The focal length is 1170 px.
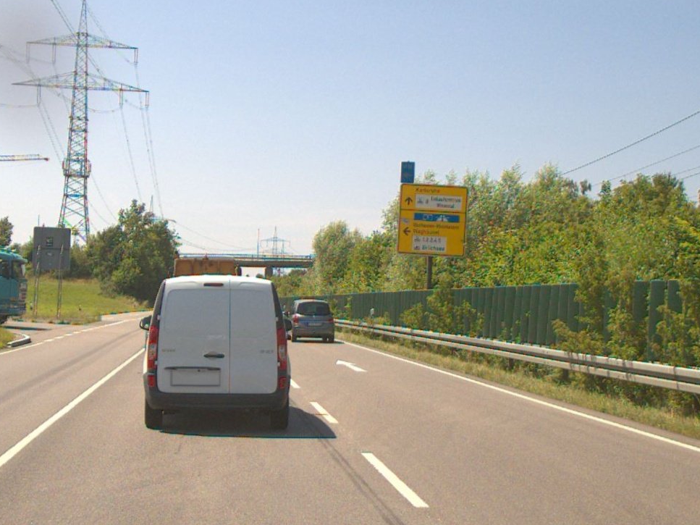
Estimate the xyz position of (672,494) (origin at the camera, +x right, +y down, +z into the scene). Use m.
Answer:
(2.64, 1.83, 9.90)

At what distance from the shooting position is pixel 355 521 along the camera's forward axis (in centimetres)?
836

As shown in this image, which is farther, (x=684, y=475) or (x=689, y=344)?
(x=689, y=344)

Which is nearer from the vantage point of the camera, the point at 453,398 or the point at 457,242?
the point at 453,398

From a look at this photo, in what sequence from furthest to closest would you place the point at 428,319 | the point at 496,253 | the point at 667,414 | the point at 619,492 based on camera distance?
the point at 496,253 → the point at 428,319 → the point at 667,414 → the point at 619,492

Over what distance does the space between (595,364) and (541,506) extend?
11523 millimetres

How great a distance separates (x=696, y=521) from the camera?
28.6 ft

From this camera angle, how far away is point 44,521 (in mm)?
7950

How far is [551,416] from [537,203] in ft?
93.7

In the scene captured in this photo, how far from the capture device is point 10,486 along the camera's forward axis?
9.31 m

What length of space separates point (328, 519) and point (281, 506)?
52cm

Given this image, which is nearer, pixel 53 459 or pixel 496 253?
pixel 53 459

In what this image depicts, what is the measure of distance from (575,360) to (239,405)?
9.68 meters

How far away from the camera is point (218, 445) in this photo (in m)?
12.2

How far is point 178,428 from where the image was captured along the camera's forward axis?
45.0ft

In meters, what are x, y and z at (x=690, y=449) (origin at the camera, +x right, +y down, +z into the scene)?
(3.70, 1.95, 13.16)

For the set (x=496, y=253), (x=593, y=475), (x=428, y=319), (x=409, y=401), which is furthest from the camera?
(x=496, y=253)

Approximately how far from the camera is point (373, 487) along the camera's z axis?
9776 mm

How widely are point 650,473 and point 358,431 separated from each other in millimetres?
3957

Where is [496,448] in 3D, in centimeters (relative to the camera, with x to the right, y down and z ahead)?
(155, 189, 1263)

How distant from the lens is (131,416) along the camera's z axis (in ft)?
50.1

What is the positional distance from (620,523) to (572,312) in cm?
1424

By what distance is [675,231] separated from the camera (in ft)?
81.4
